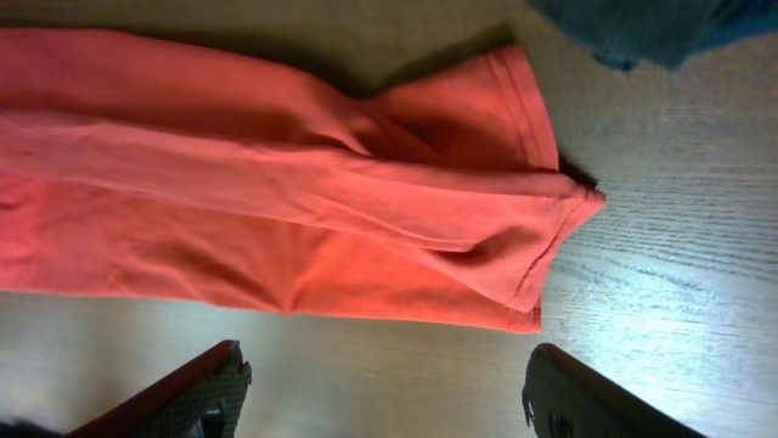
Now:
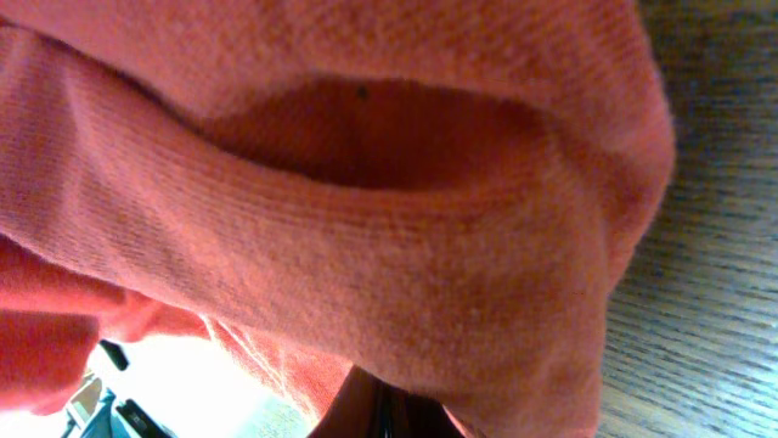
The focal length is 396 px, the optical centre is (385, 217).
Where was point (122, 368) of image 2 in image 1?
out of view
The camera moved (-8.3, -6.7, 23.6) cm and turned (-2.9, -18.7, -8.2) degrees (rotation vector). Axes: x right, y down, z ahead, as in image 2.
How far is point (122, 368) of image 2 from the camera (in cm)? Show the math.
Match in image 1: out of view, so can't triangulate
Depth ≈ 43.4 cm
